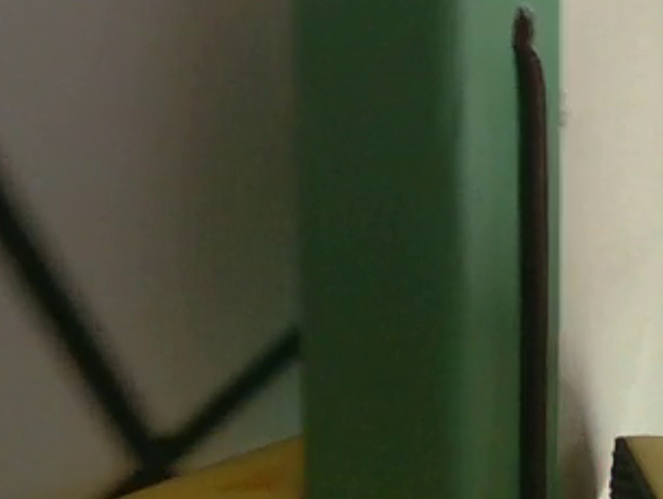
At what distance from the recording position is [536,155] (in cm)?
6.2

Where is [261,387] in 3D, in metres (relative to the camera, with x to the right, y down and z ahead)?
(-0.008, 0.016, 0.104)

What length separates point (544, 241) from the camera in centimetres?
6.4

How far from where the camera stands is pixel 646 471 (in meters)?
0.08

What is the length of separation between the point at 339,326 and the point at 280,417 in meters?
0.05

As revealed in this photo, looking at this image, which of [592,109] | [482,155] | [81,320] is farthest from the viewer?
[592,109]

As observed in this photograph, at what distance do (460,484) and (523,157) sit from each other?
0.02m

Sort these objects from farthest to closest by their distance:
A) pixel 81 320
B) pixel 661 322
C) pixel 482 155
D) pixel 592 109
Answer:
pixel 661 322
pixel 592 109
pixel 81 320
pixel 482 155

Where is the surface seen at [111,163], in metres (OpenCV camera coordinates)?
(-0.021, -0.008, 0.086)

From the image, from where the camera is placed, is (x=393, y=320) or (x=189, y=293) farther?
(x=189, y=293)

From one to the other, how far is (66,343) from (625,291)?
0.258ft

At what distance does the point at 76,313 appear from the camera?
8.7 cm

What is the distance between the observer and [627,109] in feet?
0.38

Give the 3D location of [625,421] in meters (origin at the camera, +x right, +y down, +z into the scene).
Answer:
(0.046, 0.027, 0.131)

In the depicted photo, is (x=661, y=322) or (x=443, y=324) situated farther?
(x=661, y=322)

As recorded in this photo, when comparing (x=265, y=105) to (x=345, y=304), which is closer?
(x=345, y=304)

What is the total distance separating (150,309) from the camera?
0.09 m

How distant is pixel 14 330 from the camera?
0.274 ft

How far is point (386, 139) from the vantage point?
0.06 metres

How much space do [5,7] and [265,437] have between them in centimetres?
5.6

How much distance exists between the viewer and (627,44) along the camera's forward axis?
11.3cm

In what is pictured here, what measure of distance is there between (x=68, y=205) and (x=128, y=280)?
0.40 inches
